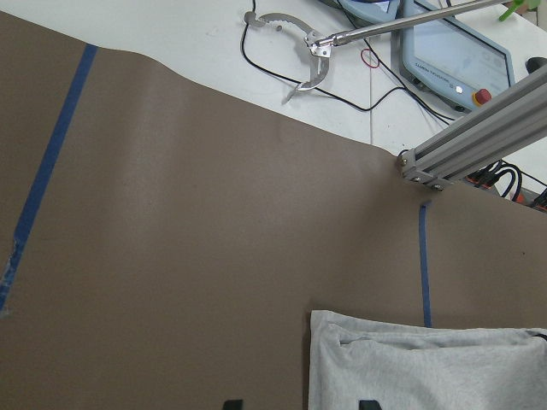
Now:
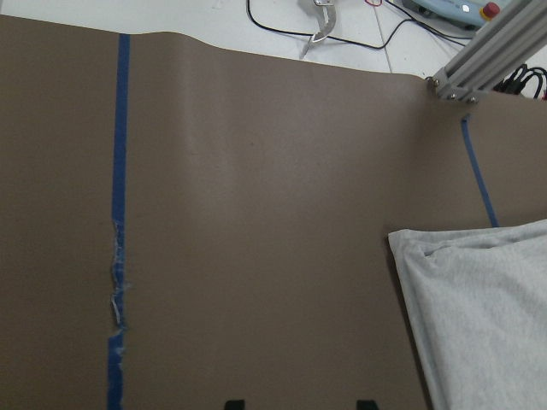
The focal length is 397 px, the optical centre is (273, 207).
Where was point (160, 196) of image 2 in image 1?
[75, 223]
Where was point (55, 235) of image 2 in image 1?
out of view
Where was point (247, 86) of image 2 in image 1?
[206, 125]
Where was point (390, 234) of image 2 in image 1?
[313, 311]
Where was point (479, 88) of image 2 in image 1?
[444, 177]
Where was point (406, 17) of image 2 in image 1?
[399, 85]
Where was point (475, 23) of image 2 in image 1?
[465, 106]
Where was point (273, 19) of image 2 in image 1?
[266, 58]
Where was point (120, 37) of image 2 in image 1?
[87, 47]
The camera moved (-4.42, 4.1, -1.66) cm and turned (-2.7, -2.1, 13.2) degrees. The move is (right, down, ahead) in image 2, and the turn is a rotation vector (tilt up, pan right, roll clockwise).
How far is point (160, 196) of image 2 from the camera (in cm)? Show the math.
In image 1: (75, 223)
Lens distortion: small
Corrected for the turn = (75, 223) rotated by (2.7, 2.1, -13.2) degrees = (100, 247)
Disparity in x = 100 − 160 = -60 px
Pixels from centre = 100 − 273 = -173 px
Depth = (focal length × move right − pixels from centre × move ahead) / disparity = (397 × (-4.42) − (-173) × (-1.66)) / (-60) = (-1754.74 − 287.18) / (-60) = -2041.92 / (-60) = 34.0 cm
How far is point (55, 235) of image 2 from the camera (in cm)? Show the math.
In image 1: out of view, so can't triangulate
Depth ≈ 30.3 cm
